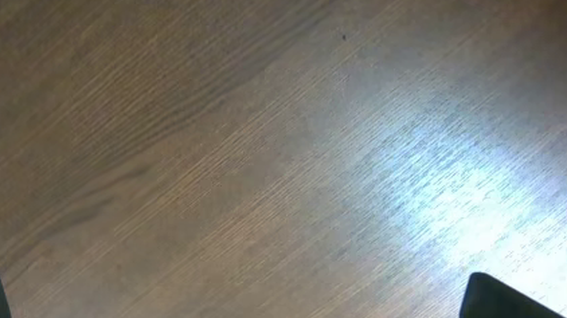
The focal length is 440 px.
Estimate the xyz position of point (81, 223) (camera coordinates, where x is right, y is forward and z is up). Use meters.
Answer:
(-0.148, 0.308, -0.047)

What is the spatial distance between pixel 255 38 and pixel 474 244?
0.248 metres

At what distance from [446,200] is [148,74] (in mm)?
249

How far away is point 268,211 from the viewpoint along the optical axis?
334 millimetres

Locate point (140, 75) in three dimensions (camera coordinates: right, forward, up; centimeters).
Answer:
(-9.7, 28.7, 5.7)

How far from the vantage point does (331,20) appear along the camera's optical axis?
0.992ft

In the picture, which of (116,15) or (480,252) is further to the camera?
(480,252)

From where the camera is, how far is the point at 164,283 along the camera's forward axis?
0.335 m

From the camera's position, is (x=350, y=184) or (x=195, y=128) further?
(x=350, y=184)

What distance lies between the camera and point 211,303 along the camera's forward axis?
34.8 centimetres

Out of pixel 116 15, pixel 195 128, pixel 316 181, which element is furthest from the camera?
pixel 316 181

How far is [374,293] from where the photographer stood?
1.227ft

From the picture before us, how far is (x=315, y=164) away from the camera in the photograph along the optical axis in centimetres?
33.1

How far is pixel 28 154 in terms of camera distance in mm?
286

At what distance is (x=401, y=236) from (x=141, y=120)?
0.222 m

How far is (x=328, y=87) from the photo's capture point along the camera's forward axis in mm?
316

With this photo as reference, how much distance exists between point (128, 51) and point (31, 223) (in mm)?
144

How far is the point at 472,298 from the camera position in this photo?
97 mm

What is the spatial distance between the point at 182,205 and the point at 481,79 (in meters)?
0.242

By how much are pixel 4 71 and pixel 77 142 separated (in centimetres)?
6.6

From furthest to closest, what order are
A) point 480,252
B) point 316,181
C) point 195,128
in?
point 480,252 → point 316,181 → point 195,128

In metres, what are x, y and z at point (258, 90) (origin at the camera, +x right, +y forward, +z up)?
(-0.018, 0.306, 0.048)

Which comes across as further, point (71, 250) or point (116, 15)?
point (71, 250)
